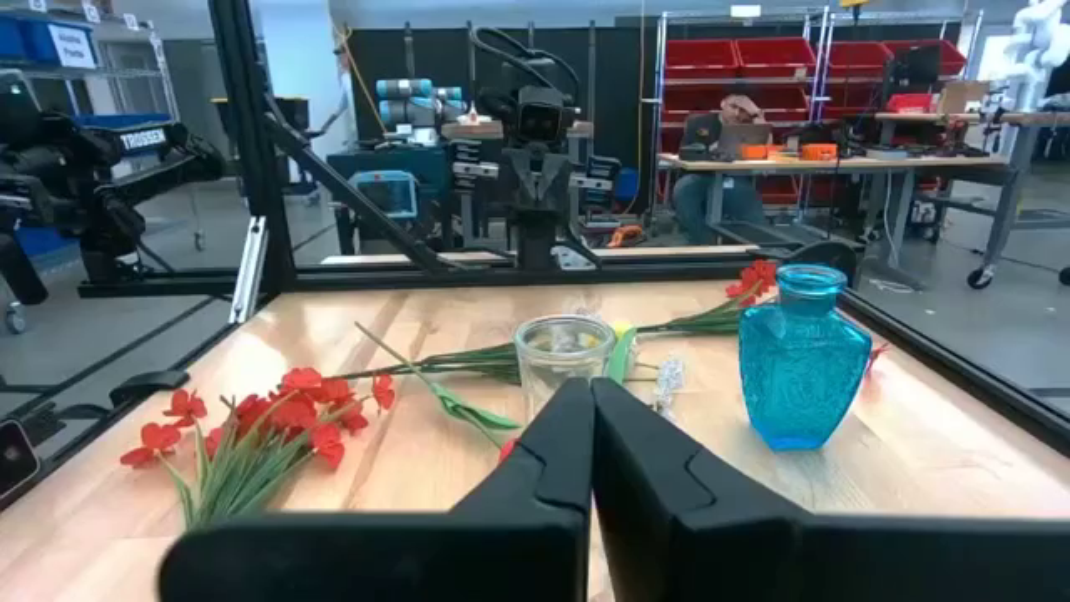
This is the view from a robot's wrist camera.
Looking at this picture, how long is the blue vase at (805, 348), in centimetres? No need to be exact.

13

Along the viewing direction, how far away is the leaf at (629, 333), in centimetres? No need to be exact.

55

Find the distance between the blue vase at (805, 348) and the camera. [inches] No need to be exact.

14

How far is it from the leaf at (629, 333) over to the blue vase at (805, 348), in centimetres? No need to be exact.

22

